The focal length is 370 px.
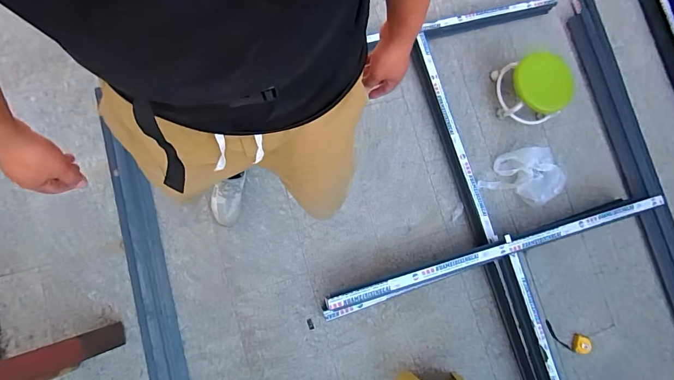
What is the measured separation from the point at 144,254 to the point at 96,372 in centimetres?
42.5

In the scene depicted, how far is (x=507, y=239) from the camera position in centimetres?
134.8

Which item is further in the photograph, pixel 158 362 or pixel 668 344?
pixel 668 344

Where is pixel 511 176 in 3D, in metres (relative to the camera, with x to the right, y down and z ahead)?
(0.733, -0.059, 1.544)

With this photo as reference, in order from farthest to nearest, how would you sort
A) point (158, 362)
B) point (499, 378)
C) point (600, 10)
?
point (600, 10) > point (499, 378) > point (158, 362)

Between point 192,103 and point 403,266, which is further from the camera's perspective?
point 403,266

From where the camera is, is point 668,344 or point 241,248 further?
point 668,344

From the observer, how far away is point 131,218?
4.334ft

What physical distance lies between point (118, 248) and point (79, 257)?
12.9cm

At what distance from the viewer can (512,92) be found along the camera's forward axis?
4.976 ft

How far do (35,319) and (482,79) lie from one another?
1.960 meters

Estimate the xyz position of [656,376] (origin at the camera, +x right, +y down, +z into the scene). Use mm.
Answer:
(1306, 764, 1500)

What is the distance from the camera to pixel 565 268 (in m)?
1.531

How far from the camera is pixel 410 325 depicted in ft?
4.703

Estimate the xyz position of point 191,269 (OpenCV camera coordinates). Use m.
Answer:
(-0.534, 0.294, 1.349)

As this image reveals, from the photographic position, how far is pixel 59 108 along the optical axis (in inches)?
52.69

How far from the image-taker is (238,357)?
1.325 metres

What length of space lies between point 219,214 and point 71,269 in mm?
542

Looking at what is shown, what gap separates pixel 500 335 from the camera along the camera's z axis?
57.82 inches

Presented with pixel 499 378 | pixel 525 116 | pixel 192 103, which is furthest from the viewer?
pixel 525 116

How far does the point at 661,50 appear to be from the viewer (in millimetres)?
1702

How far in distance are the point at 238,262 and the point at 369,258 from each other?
50.4cm

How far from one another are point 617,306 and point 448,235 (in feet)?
2.619
